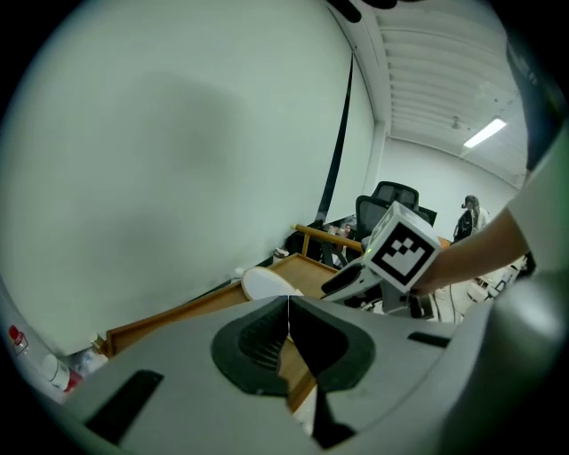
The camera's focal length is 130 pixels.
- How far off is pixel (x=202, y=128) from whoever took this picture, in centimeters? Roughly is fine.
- Maybe 30 centimeters.
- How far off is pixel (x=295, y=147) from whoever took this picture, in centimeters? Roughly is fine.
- Maybe 65 centimeters.
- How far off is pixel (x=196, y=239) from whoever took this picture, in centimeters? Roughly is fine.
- Maybe 41 centimeters.
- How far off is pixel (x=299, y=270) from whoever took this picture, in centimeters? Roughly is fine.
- Maybe 48 centimeters.
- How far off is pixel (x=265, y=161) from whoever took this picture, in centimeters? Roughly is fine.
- Maybe 53 centimeters.
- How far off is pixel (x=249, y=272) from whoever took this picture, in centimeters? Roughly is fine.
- Maybe 38 centimeters.
